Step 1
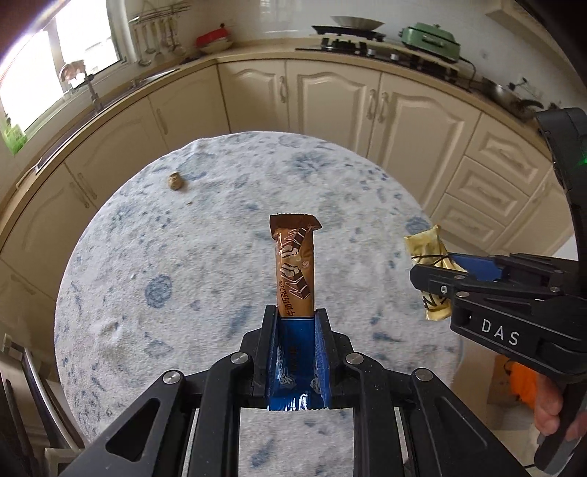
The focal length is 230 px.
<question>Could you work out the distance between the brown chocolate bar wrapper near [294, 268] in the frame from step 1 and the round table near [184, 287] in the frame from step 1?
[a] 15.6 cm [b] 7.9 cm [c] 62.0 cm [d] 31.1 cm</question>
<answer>a</answer>
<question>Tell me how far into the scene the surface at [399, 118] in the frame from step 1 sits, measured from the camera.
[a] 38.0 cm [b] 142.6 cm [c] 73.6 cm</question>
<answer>c</answer>
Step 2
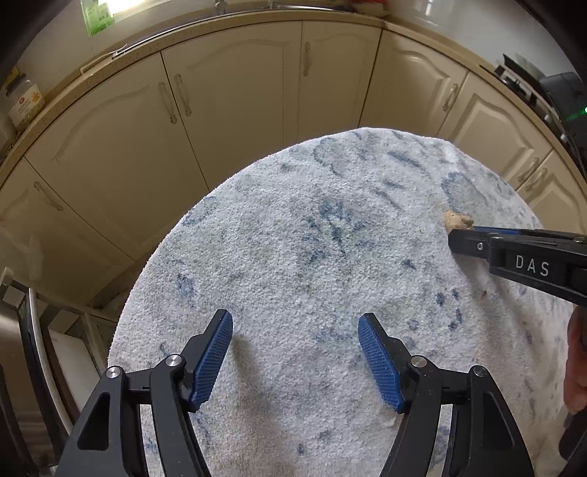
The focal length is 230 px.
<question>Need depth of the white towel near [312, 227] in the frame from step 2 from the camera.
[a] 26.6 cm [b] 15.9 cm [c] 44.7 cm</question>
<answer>b</answer>
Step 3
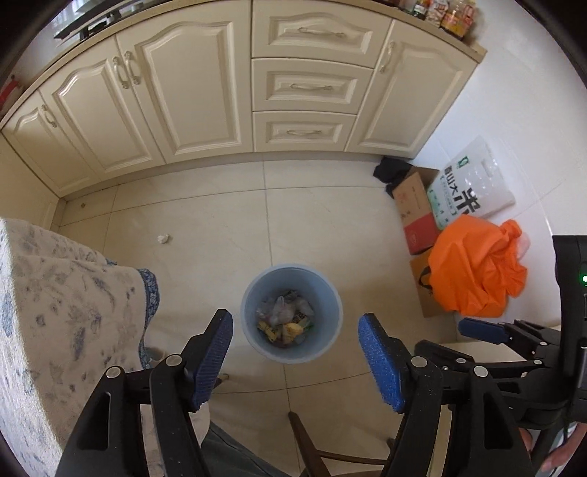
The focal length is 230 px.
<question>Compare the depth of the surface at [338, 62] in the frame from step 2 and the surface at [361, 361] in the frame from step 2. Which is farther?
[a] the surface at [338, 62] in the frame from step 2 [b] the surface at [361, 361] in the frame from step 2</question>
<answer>a</answer>
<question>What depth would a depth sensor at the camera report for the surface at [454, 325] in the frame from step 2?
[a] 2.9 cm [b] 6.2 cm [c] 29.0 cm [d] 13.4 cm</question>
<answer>d</answer>
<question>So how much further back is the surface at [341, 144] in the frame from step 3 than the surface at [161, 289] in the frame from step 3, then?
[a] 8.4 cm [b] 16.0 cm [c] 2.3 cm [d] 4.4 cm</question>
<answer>b</answer>
